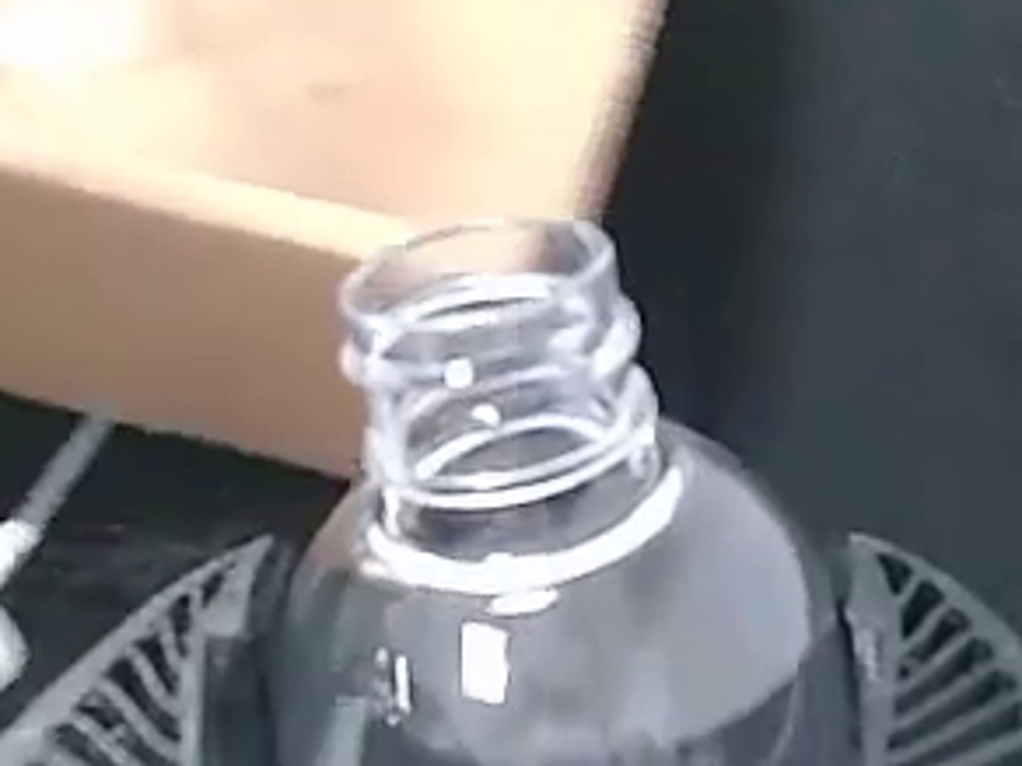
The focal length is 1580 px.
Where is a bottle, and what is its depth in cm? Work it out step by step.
Position in the image: (561, 662)
Edges: (274, 696), (852, 696)
Size in pixels = 852 - 274 = 578 px
Real size: about 4.1 cm
Distance from the camera = focal length * real size / size in pixels = 1580 * 4.1 / 578 = 11.2 cm
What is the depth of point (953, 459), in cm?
24.1
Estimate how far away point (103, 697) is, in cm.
10.6
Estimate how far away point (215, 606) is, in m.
0.12
